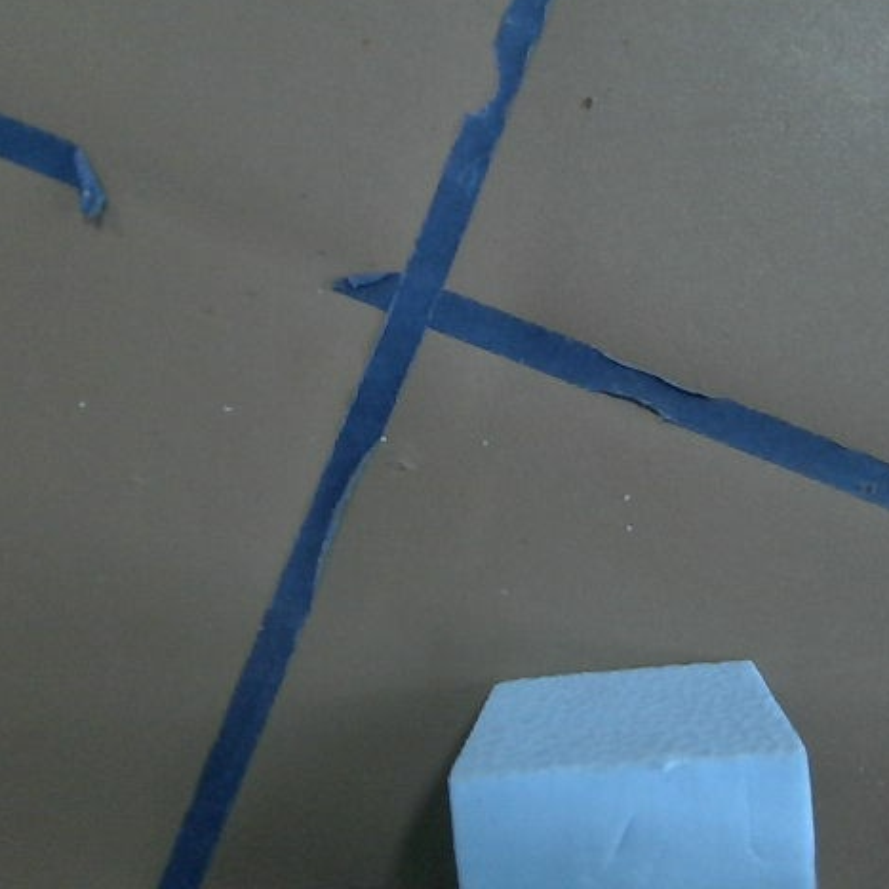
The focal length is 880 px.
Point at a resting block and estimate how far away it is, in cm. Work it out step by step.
Location: (659, 775)
Opposite edges: (450, 775), (808, 775)
Span in pixels = 808 - 450 = 358 px
Physical span ≈ 5.8 cm
Depth = focal length · physical span / span in pixels = 880 · 5.8 / 358 = 14.3 cm
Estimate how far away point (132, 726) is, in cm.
20.9
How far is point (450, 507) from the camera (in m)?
0.20
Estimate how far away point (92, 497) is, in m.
0.21
